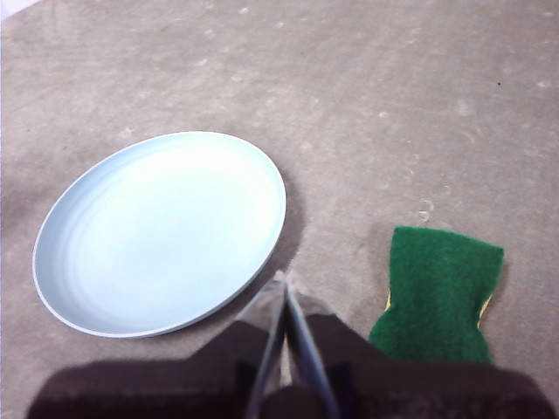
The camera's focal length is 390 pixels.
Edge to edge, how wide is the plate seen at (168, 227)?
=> 8 in
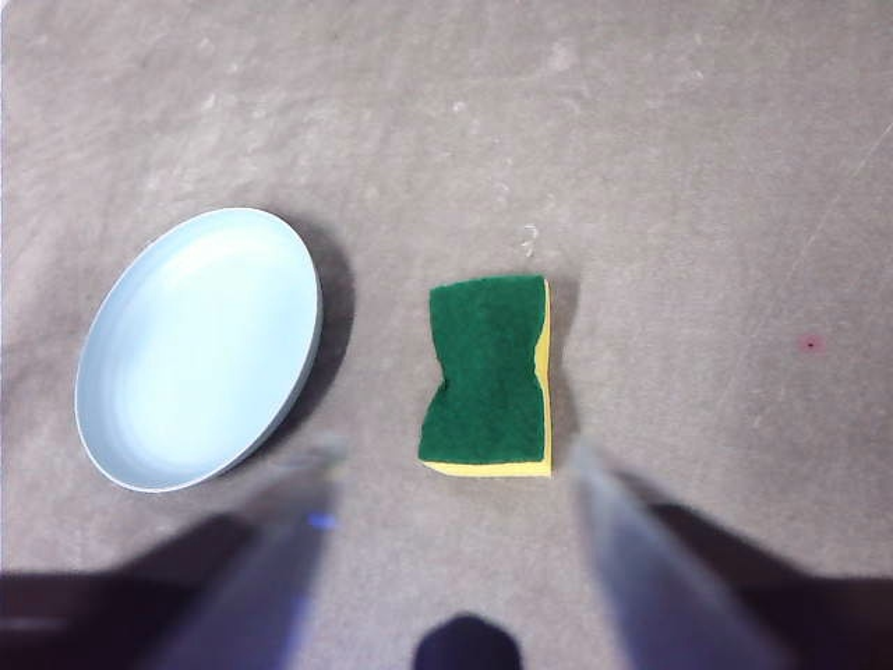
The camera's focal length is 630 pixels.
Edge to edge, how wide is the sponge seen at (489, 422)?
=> 2 in
